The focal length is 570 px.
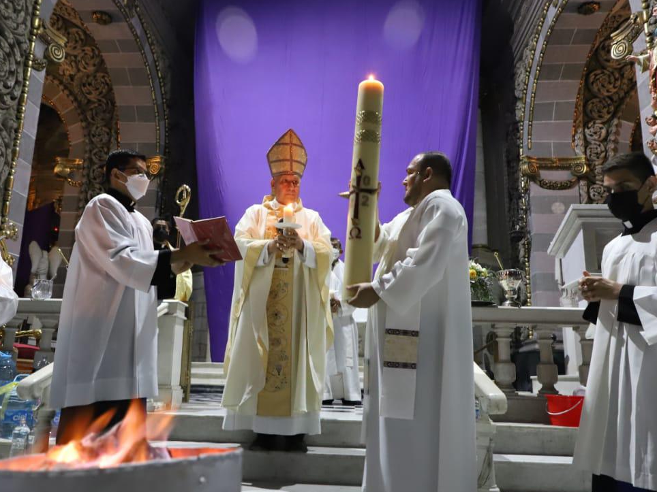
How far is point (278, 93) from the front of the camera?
28.9 feet

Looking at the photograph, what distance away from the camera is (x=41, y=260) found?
31.5 ft

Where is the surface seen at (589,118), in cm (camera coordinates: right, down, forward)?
(413, -201, 926)

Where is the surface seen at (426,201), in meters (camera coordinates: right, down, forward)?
(0.48, -0.22, 2.87)

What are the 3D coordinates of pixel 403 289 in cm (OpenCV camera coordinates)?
(34, 20, 262)

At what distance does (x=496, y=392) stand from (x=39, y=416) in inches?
97.8

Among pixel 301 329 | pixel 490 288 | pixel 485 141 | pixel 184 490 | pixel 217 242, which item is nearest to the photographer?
pixel 184 490

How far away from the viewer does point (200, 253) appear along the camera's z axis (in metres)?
2.35

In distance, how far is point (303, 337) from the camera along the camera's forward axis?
389 cm

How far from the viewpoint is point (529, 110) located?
362 inches

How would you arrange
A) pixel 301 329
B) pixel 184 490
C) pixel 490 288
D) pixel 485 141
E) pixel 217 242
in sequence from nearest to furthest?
pixel 184 490 < pixel 217 242 < pixel 301 329 < pixel 490 288 < pixel 485 141

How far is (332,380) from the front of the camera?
6.09m

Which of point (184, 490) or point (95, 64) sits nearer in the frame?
point (184, 490)

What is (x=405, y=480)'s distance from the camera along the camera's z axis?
8.34 feet

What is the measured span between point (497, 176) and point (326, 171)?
4325mm

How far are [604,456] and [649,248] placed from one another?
3.01ft

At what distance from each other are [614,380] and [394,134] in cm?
640

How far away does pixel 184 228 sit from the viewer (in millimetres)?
2400

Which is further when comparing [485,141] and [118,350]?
[485,141]

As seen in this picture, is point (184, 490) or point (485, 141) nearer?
point (184, 490)

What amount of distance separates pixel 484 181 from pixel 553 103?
8.03 feet

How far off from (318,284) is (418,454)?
173cm

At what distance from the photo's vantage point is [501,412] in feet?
9.56
